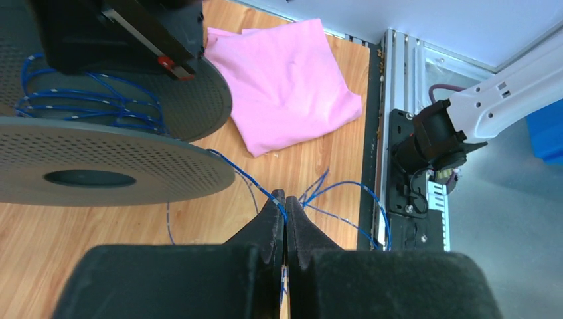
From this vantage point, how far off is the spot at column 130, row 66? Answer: 15.9 centimeters.
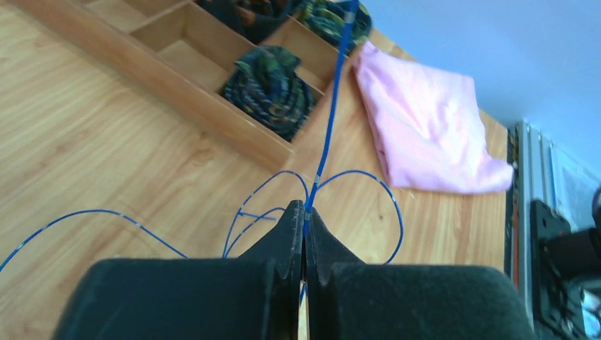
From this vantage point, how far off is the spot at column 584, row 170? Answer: 61.0 centimeters.
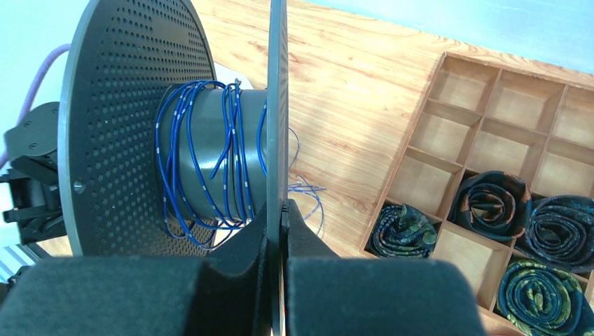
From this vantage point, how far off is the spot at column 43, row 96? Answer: 68.2 centimeters.
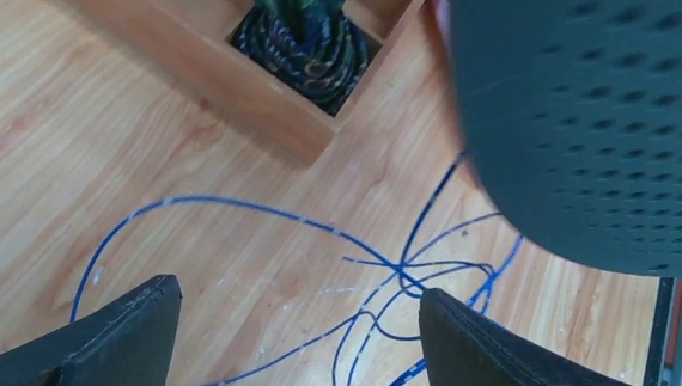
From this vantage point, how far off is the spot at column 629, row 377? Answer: 38.8 centimeters.
